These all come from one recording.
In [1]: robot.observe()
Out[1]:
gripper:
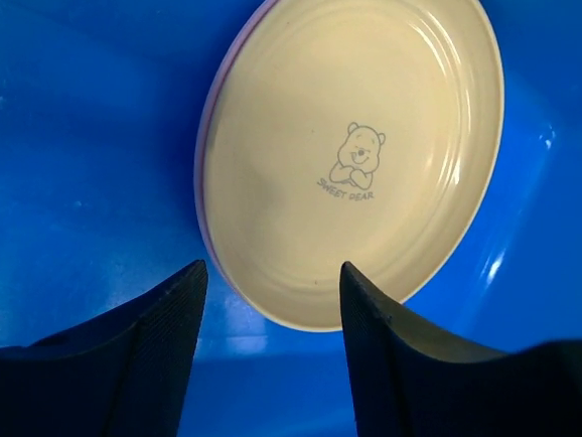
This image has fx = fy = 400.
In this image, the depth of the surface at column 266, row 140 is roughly 19.3 cm.
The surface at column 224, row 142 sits 17.4 cm from the camera.
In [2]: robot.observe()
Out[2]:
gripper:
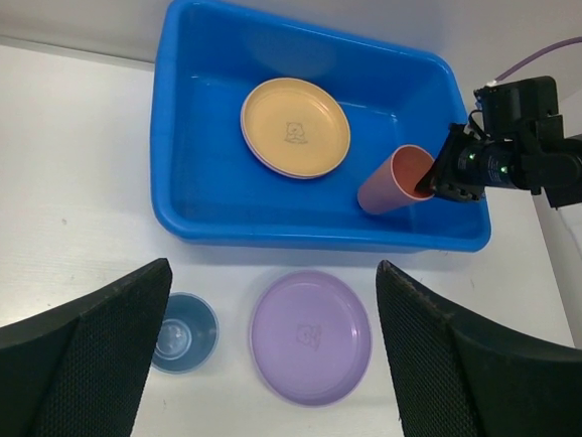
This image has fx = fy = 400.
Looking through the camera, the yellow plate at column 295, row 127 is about 72.3 cm away.
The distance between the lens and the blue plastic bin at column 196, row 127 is 66.9 cm.
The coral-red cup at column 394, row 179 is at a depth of 59.1 cm.
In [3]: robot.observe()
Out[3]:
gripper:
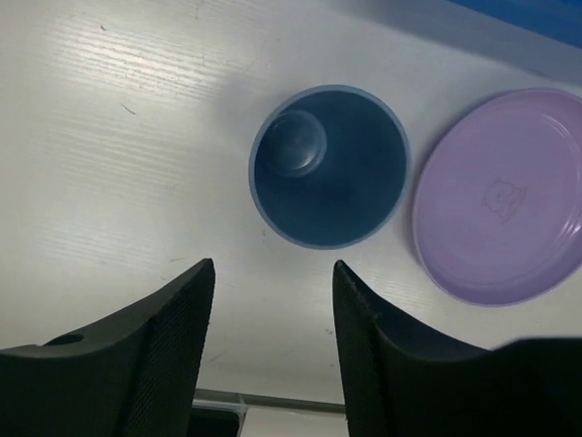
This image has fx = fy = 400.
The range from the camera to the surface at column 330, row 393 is 40.7 cm.
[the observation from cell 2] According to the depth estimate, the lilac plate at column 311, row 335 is 61.2 cm from the camera.
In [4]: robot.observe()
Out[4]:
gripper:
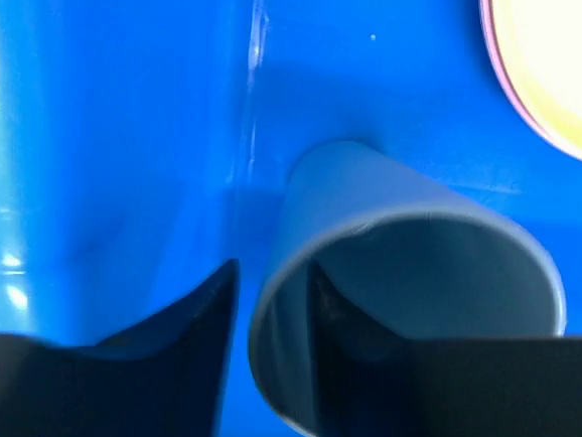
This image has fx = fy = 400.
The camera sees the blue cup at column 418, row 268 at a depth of 17.9 cm.
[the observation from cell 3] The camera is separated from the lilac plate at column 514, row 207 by 37.2 cm.
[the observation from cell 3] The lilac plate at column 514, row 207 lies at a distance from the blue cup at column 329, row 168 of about 18.7 cm.
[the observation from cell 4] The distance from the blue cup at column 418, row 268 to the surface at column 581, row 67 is 12.8 cm.
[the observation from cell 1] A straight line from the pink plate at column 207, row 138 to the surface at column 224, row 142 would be 1.5 cm long.
